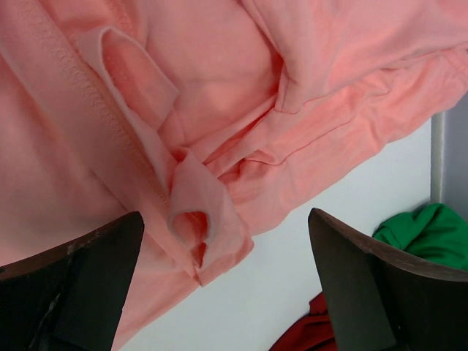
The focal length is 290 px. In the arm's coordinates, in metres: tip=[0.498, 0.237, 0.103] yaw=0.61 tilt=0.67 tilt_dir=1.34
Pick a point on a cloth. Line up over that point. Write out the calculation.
Cloth: pixel (205, 116)
Spot straight below the gripper: (217, 207)
Offset right in the image ≈ 0.014 m (measured in the arm's xy plane; from this camera angle, the point appears left of the landing spot)
Offset up in the image ≈ 0.040 m
Image right, in the arm's axes = (cos(yaw), sin(yaw)) = (cos(0.61), sin(0.61)) = (0.820, 0.573)
Image up, in the arm's axes = (-sin(yaw), cos(yaw)) = (-0.573, 0.820)
Move = offset right · image right + offset up · image up = 0.014 · (0.820, 0.573) + 0.040 · (-0.573, 0.820) = (-0.011, 0.041) m
Goal = tip + move = (0.498, 0.237) + (-0.011, 0.041) = (0.487, 0.278) m
Distance to move = √((-0.011)² + 0.041²) = 0.042 m
Lined up to begin with (within 0.02 m)? 0.042 ≥ 0.02, so no
